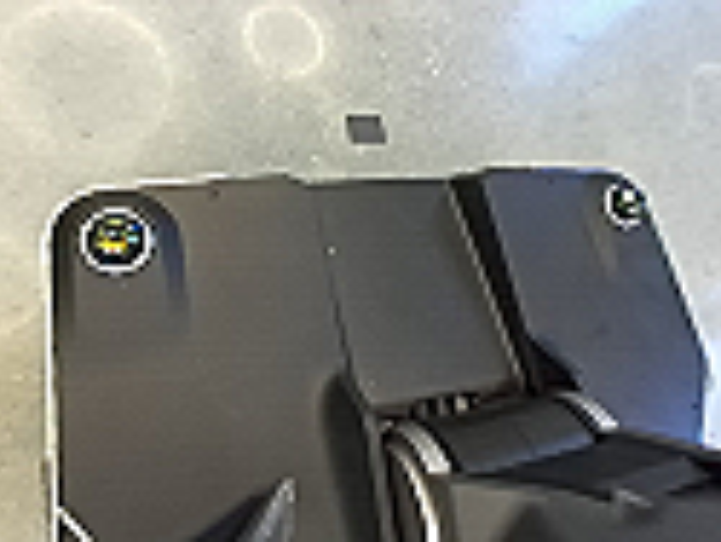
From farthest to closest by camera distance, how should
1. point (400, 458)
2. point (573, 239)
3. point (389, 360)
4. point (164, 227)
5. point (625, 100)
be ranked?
1. point (625, 100)
2. point (573, 239)
3. point (389, 360)
4. point (164, 227)
5. point (400, 458)

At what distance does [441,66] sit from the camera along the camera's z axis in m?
0.947

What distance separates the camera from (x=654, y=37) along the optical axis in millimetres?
1137

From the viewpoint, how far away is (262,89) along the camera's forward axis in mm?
822

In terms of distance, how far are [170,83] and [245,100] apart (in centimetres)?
11.0

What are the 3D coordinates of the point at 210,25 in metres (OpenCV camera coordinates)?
(-0.234, -0.384, 0.818)

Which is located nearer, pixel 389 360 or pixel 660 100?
pixel 389 360

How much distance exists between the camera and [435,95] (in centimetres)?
93.0

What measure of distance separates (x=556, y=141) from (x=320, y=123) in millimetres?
474

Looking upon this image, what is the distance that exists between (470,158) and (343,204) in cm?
45.0

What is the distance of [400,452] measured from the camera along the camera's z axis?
0.380 m

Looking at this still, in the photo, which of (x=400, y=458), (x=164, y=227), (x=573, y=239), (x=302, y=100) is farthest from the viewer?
(x=302, y=100)

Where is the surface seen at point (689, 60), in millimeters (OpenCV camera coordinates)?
(736, -472, 1166)

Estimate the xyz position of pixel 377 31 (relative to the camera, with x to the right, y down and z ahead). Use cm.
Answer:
(3.0, -42.1, 91.8)

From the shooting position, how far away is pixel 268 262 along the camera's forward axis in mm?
462

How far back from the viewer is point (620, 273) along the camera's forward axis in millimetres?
592

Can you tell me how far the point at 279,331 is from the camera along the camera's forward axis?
0.444 meters

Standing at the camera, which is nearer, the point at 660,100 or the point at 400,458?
the point at 400,458

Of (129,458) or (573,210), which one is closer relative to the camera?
(129,458)

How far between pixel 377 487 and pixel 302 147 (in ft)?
1.876

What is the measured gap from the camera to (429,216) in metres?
0.583

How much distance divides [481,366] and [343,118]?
50.4 centimetres

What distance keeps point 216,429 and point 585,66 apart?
1.017 metres
